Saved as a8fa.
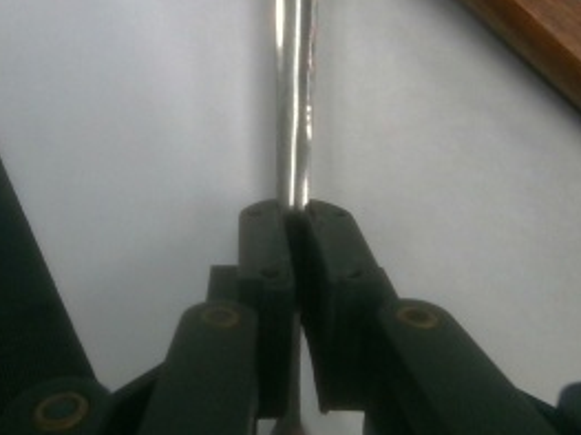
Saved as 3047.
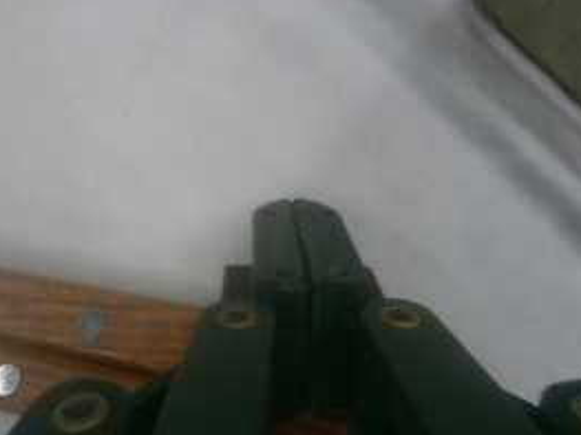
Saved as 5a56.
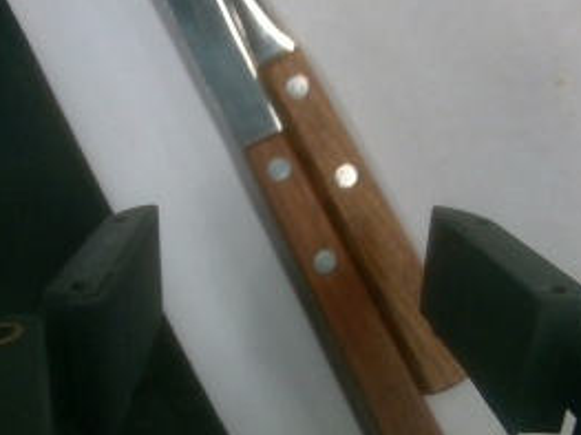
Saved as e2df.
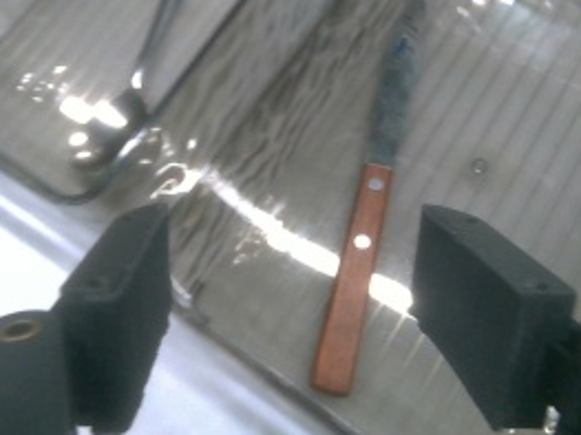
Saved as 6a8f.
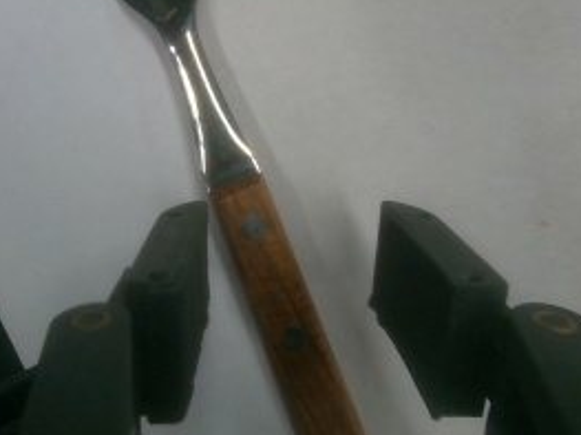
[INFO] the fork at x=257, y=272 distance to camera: 10.8 cm
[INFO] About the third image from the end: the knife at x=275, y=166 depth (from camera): 13.8 cm
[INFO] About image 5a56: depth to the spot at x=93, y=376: 6.5 cm
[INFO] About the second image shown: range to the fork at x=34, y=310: 9.5 cm
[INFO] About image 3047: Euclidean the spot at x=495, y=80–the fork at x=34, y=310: 12.2 cm
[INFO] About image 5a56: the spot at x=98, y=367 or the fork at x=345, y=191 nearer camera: the spot at x=98, y=367
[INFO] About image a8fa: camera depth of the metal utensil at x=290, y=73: 10.6 cm
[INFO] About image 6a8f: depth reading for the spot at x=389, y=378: 12.5 cm
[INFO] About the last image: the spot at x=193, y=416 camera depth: 12.1 cm
